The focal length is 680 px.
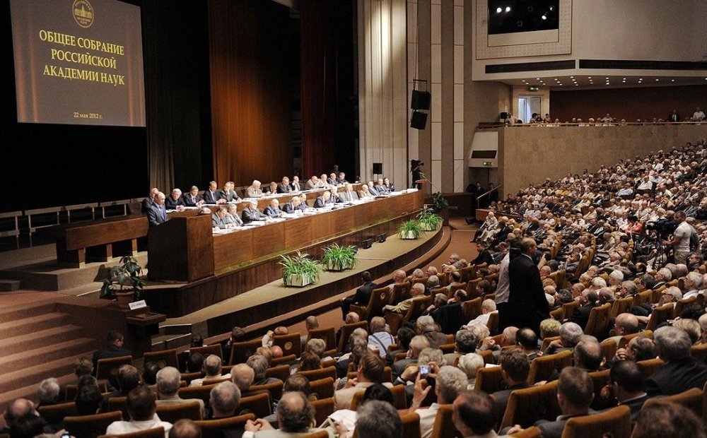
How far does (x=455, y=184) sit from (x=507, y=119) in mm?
2932

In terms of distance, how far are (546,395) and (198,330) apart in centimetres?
550

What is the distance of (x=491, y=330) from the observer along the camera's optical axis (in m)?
6.39

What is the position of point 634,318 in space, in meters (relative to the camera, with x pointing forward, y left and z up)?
(5.07, -2.10, -0.74)

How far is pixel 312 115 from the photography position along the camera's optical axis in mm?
20688

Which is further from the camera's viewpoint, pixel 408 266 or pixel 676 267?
pixel 408 266

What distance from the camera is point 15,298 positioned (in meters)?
8.20

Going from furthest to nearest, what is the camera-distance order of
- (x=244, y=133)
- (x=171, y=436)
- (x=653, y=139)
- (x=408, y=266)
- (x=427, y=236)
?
(x=653, y=139)
(x=244, y=133)
(x=427, y=236)
(x=408, y=266)
(x=171, y=436)

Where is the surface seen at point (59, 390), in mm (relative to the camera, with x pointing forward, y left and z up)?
(4680, 2030, -1182)

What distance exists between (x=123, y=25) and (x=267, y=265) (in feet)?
21.3

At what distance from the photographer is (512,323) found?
5922 millimetres

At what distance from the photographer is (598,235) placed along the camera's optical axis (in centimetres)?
1209

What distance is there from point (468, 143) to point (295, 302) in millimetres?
16183

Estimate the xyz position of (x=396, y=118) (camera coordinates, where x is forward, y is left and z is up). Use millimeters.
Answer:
(22609, -1448, 3355)

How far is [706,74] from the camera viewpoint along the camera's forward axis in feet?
77.7

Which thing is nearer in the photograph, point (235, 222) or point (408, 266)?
point (235, 222)

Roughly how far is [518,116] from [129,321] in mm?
22480

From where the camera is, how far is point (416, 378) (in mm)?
4004

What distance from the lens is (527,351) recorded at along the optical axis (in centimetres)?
479

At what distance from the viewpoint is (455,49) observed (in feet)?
79.2

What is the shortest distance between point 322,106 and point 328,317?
1250 cm

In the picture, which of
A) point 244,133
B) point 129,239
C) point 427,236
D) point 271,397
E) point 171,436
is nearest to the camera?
point 171,436
